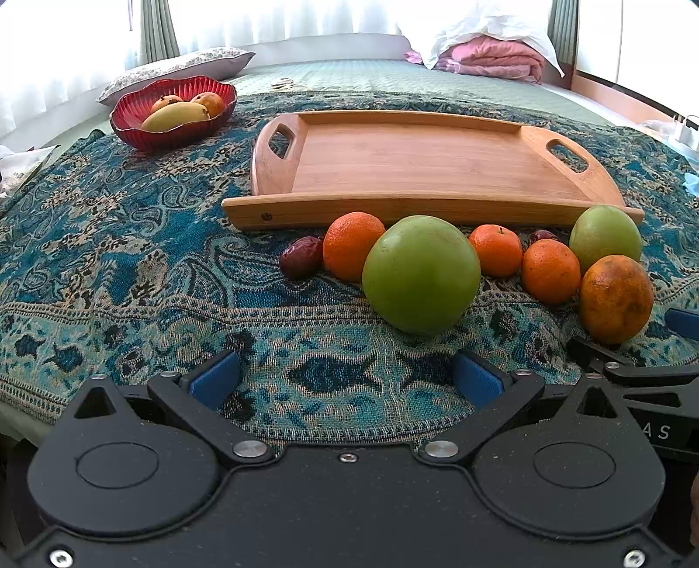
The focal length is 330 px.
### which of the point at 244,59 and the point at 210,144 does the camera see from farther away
The point at 244,59.

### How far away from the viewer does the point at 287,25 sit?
About 127.6 cm.

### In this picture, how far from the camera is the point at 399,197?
About 21.1 cm.

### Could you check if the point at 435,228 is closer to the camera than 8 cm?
No.

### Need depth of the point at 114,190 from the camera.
About 31.5 cm.

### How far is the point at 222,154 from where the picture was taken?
About 35.0 cm.

